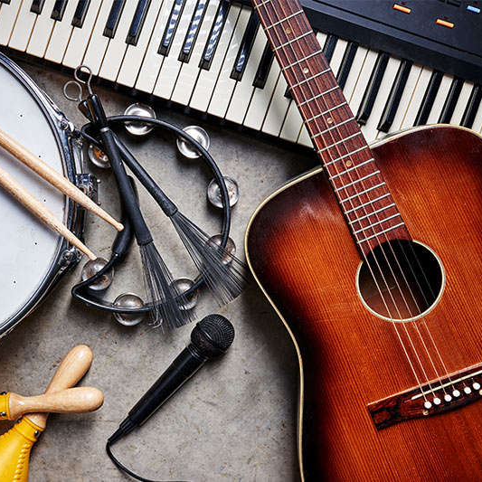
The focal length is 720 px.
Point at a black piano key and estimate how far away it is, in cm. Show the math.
Location: (394, 96)
Endpoints: (382, 131), (407, 61)
Apparent size = sqrt((407 - 382)^2 + (131 - 61)^2) = 74 px
True size: about 8.2 cm
Distance = focal length * true size / apparent size = 720 * 8.2 / 74 = 79.8 cm
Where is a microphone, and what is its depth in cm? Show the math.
Location: (181, 370)
Endpoints: (109, 444), (227, 319)
Apparent size = sqrt((227 - 109)^2 + (444 - 319)^2) = 172 px
True size: about 19.8 cm
Distance = focal length * true size / apparent size = 720 * 19.8 / 172 = 82.9 cm
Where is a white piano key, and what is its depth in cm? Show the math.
Location: (228, 68)
Endpoints: (215, 115), (246, 8)
Apparent size = sqrt((246 - 215)^2 + (115 - 8)^2) = 111 px
True size: about 12.4 cm
Distance = focal length * true size / apparent size = 720 * 12.4 / 111 = 80.4 cm
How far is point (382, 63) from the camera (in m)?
0.785
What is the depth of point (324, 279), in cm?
76.2
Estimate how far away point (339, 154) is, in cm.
74.8
